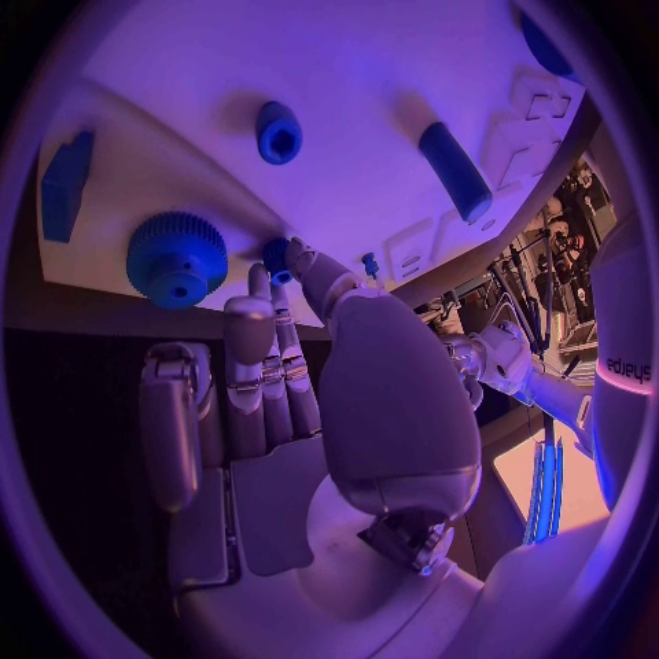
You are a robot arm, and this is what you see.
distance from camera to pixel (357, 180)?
Approximately 3.3 in.
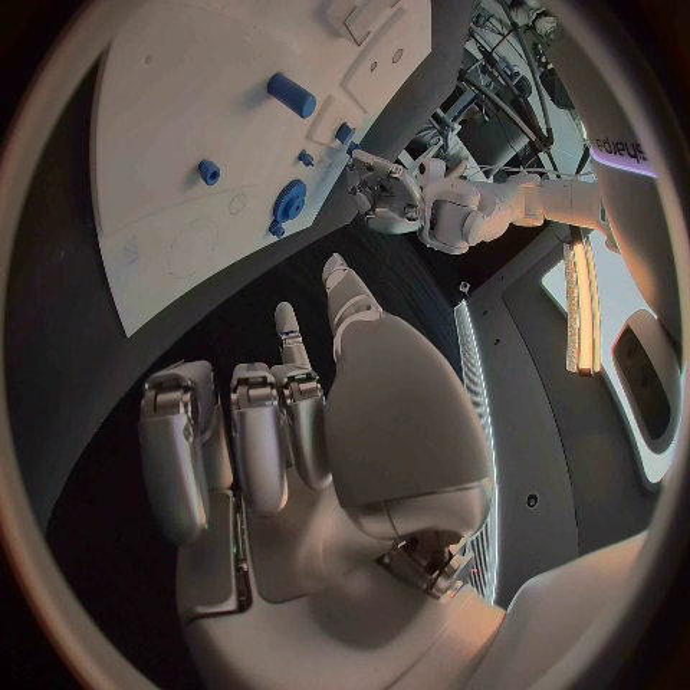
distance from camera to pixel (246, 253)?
Approximately 10.4 in.
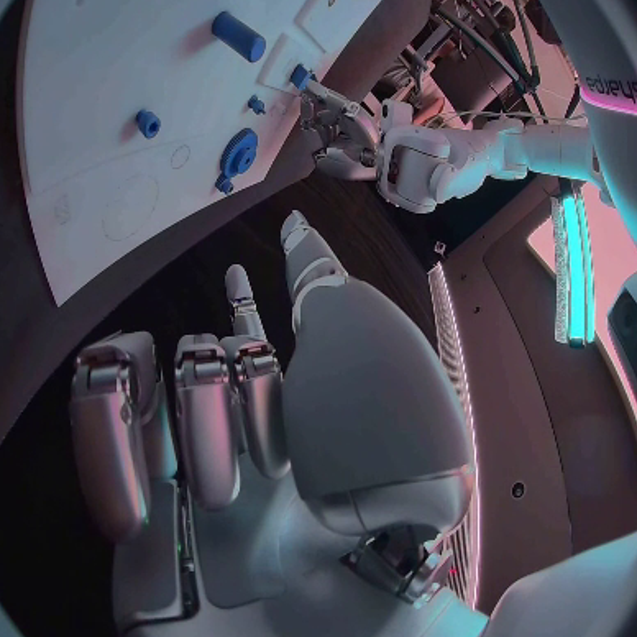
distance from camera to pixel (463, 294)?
Approximately 83.4 in.
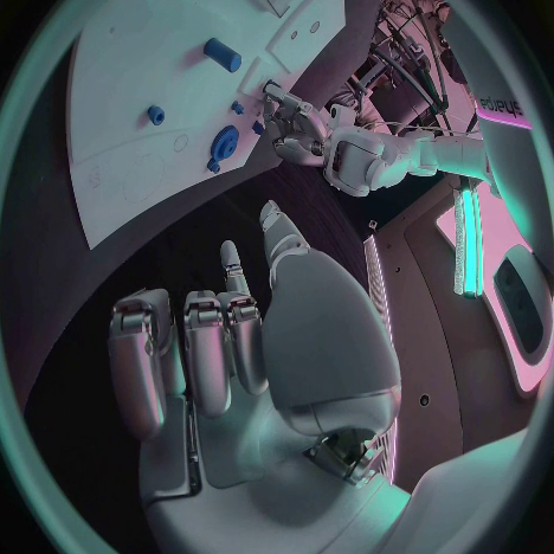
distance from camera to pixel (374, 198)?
Approximately 96.8 in.
